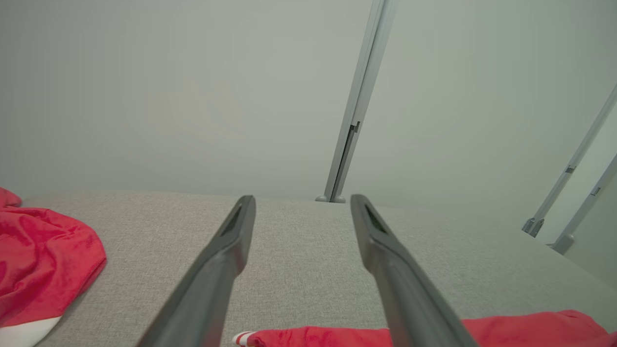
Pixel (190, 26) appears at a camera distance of 55.3 cm.
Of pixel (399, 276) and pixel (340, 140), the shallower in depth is pixel (399, 276).
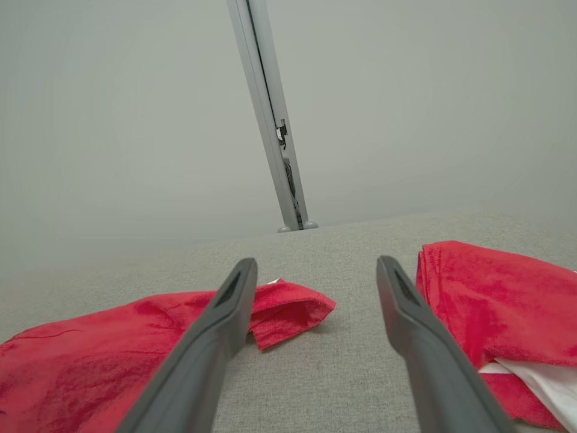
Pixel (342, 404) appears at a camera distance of 20.0 cm.
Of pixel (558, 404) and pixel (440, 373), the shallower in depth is pixel (440, 373).
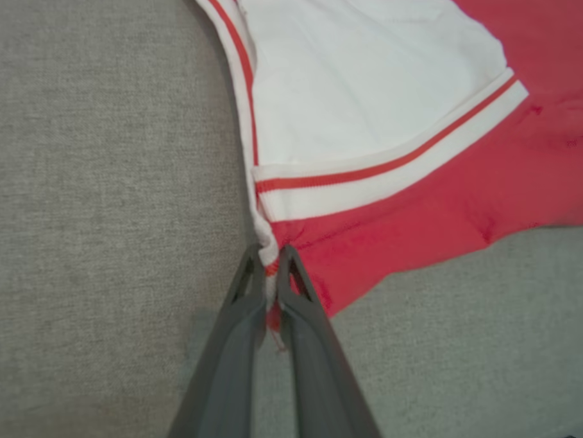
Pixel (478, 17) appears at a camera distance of 18.9 cm.
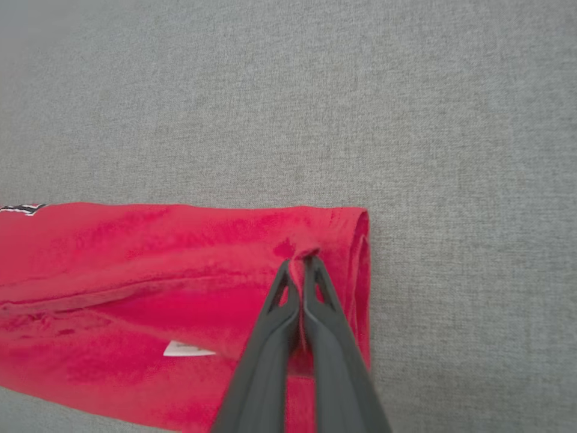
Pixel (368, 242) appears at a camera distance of 13.5 cm.
